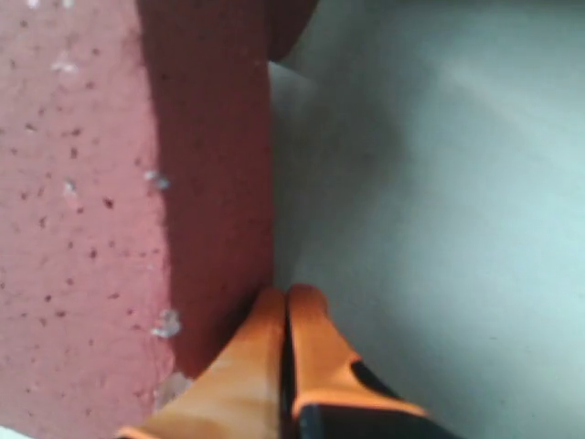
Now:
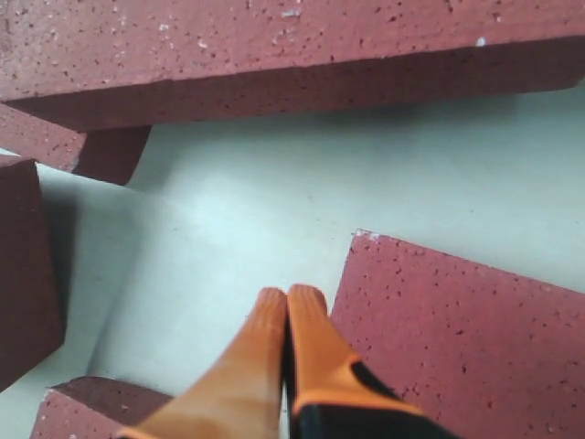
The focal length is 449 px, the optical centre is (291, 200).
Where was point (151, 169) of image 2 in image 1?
[335, 38]
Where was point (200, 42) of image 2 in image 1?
out of view
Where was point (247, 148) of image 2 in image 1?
[545, 26]
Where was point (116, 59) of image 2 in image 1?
out of view
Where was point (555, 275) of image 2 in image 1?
out of view
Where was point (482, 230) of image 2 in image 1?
out of view
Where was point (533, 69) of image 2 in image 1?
out of view
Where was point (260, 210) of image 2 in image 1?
[552, 152]
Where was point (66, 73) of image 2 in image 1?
out of view
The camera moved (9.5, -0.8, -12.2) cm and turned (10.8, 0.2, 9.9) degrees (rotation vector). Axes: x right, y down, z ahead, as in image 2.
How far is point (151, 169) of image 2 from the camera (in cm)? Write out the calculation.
In image 1: (335, 38)
Lens distortion: small
Corrected for the turn = (335, 38) rotated by (-10.8, -0.2, -9.9) degrees = (311, 124)
Shift in x = 311 - 151 = 160 px
Pixels from centre = 311 - 291 = 20 px
Depth = (focal length * move right - pixels from centre * move ahead) / shift = (449 * 9.5 - 20 * (-12.2)) / 160 = (4265.5 - (-244)) / 160 = 4509.5 / 160 = 28.2 cm
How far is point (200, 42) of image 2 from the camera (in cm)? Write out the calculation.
In image 1: out of view, so can't triangulate
Estimated depth ~ 17.2 cm
